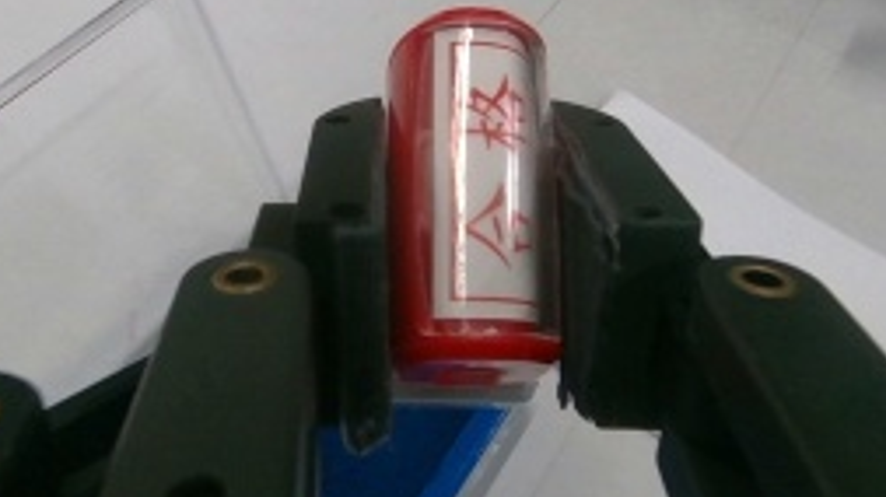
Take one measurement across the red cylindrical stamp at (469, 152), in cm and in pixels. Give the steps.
Actual span ≈ 5.2 cm
Endpoints: (465, 8), (477, 386)
Span in the image = √((477 − 465)² + (386 − 8)²) = 378 px
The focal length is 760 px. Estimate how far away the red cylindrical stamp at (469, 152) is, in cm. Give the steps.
Depth = focal length × actual span / span in the image = 760 × 5.2 / 378 = 10.5 cm
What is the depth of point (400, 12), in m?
0.303
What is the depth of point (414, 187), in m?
0.100
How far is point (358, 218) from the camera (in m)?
0.086
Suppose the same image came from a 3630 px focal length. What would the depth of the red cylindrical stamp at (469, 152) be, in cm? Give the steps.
Depth = focal length × actual span / span in the image = 3630 × 5.2 / 378 = 49.9 cm
